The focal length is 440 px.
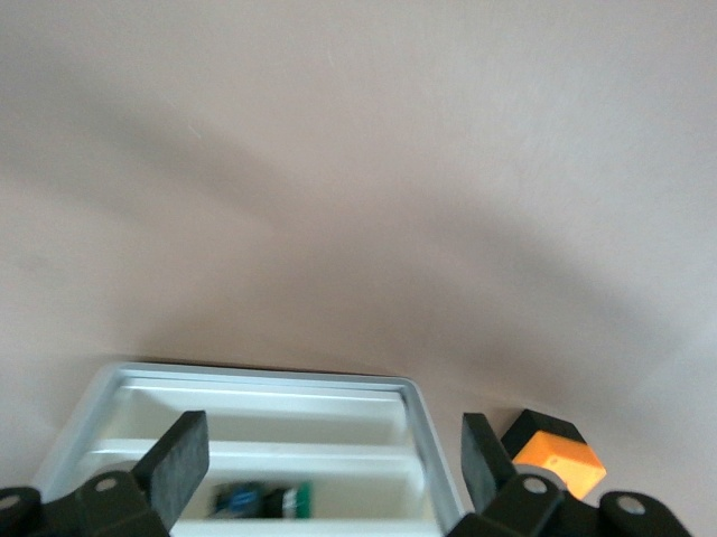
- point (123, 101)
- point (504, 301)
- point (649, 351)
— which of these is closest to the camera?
point (123, 101)

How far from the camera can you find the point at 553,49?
0.31 m

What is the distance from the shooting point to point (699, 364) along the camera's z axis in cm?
46.7

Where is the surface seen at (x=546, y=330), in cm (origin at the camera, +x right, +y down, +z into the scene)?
(18.2, 5.7, 42.7)

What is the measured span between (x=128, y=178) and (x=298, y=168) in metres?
0.13

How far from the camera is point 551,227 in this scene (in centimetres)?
37.5

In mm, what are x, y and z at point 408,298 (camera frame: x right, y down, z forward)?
(42, 23, 396)

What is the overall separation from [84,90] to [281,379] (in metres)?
0.28

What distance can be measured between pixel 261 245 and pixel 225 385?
139 millimetres

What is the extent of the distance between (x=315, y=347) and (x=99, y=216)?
0.21 m

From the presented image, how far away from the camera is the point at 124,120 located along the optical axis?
0.31 m

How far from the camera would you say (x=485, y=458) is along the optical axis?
12.2 centimetres

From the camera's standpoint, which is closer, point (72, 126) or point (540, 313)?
point (72, 126)

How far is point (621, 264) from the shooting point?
399 mm

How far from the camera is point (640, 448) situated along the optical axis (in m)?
0.52

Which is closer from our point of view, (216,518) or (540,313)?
(216,518)

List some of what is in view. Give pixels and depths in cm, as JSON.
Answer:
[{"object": "drawer", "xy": [258, 378], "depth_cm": 40.5}, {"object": "button", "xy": [269, 500], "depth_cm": 34.8}]

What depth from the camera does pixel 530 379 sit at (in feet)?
1.49
